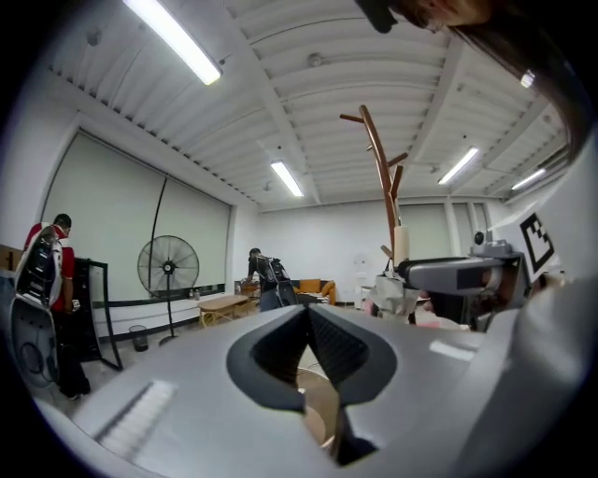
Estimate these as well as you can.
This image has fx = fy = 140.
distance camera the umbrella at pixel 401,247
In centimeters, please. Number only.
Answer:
28
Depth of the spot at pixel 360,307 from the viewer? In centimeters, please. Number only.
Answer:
276
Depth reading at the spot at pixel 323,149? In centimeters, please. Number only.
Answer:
200
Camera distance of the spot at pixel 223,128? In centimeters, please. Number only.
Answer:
146
